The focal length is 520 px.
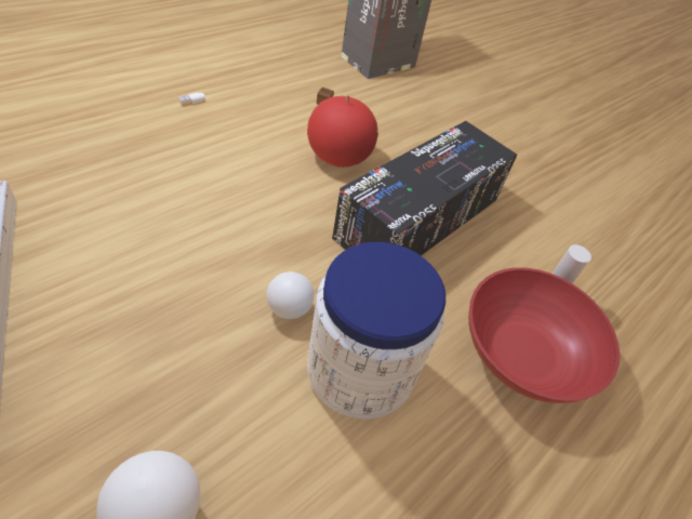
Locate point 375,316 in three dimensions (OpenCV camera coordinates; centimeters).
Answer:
(1.9, 3.6, 32.4)

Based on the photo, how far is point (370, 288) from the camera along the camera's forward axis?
33.8cm

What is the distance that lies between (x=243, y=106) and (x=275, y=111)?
0.125ft

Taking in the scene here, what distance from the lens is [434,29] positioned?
86.7 cm

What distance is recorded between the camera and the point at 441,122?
2.248ft

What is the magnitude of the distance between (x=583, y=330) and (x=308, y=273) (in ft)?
0.850

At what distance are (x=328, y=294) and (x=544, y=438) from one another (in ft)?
0.734

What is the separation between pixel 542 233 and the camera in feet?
1.863

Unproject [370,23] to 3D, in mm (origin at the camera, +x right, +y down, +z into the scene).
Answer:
(33, -312, 681)

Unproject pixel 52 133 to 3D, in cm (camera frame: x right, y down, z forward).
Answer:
(-30.6, -13.2, 56.7)

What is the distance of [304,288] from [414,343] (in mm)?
133

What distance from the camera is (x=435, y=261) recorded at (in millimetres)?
518

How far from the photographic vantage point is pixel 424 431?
39.9cm

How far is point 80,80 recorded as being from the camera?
63.4cm

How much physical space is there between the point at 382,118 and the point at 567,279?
0.326 m

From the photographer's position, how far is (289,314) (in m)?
0.430

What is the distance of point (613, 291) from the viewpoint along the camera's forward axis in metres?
0.523

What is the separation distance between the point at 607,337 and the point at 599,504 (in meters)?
0.136
